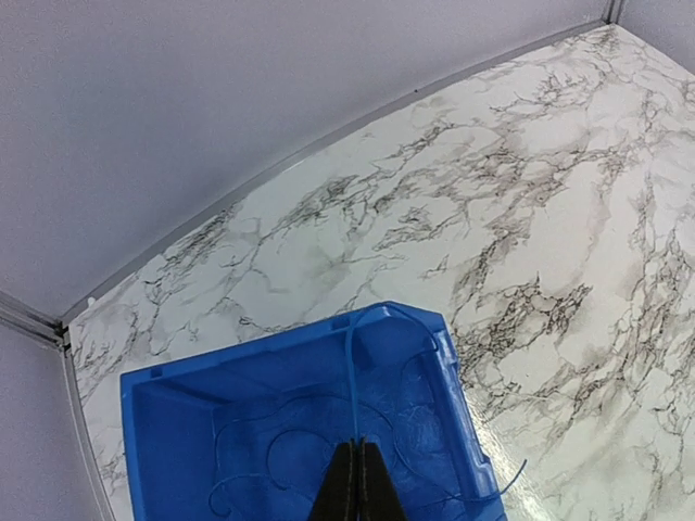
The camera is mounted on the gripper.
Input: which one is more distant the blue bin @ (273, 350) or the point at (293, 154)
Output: The point at (293, 154).
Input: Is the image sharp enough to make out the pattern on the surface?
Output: Yes, the veining is clear.
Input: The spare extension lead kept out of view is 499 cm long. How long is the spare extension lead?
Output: 499 cm
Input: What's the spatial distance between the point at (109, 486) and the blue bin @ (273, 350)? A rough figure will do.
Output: 302 millimetres.
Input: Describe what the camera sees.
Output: A dark gripper reaches up from the bottom edge over an open blue plastic bin with thin blue cable or cord in it. The bin sits on a white surface with grey marble-like veining. Plain greyish panels enclose the surface at the back and the left.
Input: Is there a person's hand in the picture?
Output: No, there isn't.
